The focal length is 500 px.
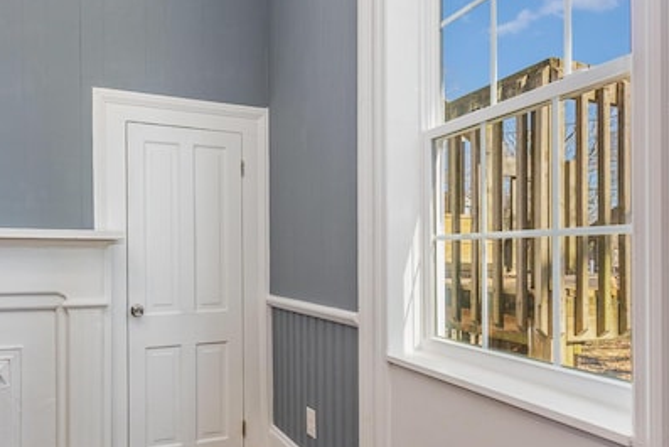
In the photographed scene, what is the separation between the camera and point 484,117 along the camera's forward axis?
5.38ft

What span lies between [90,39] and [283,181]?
1205mm

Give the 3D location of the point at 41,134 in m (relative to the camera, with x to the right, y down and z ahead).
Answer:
(-1.43, -0.44, 2.29)

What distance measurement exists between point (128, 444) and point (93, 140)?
5.16 ft

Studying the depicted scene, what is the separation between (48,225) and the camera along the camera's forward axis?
227 cm

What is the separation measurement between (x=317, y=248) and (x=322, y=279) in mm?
144

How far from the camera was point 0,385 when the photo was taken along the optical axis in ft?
6.95

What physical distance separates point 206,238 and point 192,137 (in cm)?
55

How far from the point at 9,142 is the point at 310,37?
4.95 ft

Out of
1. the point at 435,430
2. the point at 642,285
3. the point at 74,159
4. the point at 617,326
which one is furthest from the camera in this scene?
the point at 74,159

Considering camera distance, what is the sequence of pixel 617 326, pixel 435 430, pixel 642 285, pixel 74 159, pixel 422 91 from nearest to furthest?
pixel 642 285 → pixel 617 326 → pixel 435 430 → pixel 422 91 → pixel 74 159

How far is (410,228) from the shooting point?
185 centimetres

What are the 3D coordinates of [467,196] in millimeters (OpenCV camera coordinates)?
(419, -81, 1754)

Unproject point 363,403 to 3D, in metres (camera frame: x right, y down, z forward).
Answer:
(0.10, 0.69, 1.91)

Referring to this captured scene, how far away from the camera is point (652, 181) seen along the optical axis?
1058mm

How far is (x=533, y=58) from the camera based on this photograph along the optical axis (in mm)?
1545

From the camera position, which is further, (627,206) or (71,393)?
(71,393)

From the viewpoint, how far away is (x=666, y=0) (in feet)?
3.46

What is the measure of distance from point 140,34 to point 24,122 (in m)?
0.75

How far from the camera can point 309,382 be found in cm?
233

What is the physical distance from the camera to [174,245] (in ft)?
8.54

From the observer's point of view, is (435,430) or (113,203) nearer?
(435,430)

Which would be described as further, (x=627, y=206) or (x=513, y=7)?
(x=513, y=7)
